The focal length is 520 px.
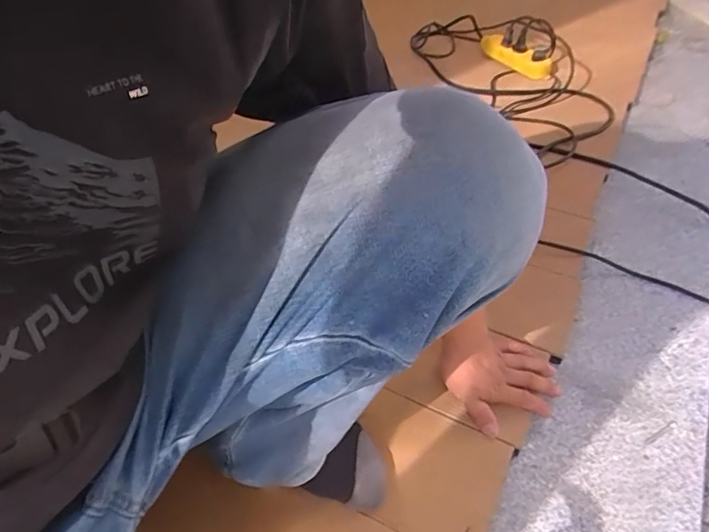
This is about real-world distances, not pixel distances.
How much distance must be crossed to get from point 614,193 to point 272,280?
91.9 centimetres

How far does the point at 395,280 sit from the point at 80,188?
0.512ft

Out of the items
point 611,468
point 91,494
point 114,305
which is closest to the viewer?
point 114,305

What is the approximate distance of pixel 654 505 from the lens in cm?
59.9

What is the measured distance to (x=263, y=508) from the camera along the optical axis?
56.1cm

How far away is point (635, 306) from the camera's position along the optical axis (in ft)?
2.669

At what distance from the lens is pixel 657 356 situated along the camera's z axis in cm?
74.7

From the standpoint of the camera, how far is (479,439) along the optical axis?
0.637m

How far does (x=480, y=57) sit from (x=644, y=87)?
0.403 meters

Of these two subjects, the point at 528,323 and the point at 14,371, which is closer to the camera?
the point at 14,371

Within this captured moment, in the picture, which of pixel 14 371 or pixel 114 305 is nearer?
pixel 14 371

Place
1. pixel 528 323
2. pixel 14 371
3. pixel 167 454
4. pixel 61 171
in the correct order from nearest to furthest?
pixel 61 171, pixel 14 371, pixel 167 454, pixel 528 323

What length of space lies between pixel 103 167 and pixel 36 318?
0.239 feet

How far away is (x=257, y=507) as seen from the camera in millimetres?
561

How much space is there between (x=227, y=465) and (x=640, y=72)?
53.54 inches

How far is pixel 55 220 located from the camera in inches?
8.37

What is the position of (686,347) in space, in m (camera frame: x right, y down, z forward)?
(0.470, 0.116, 0.753)

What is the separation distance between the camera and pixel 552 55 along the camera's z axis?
1.336 metres

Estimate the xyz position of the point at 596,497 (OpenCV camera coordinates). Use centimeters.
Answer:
(27.7, 26.6, 60.6)

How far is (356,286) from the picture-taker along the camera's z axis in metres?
0.283

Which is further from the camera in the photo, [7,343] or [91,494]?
[91,494]

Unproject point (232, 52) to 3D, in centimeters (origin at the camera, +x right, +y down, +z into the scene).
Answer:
(-5.6, -9.7, 23.3)

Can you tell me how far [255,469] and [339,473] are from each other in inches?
3.98
